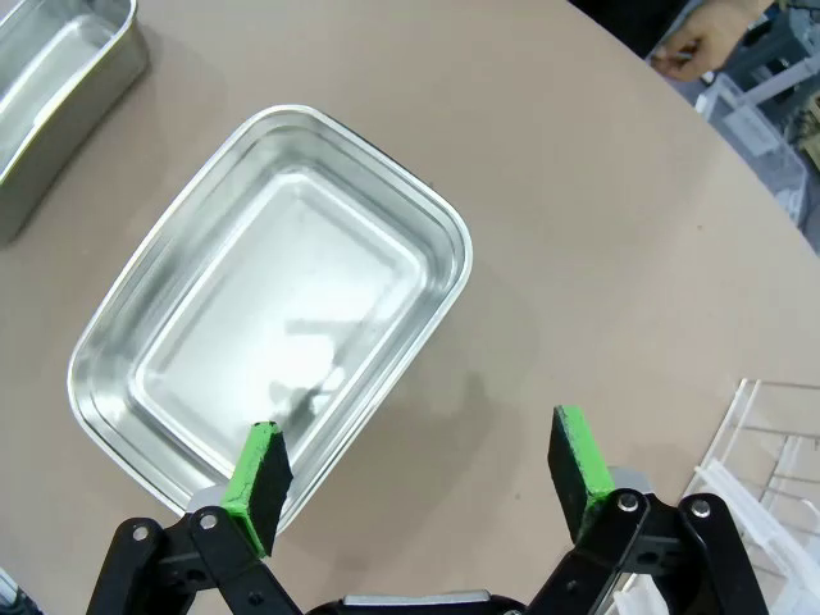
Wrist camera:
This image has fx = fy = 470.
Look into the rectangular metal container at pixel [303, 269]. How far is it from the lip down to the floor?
roughly 5.4 cm
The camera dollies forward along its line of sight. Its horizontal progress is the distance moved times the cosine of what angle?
roughly 80 deg
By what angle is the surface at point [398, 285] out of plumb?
roughly 89 deg
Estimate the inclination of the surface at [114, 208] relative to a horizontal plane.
roughly 0 deg
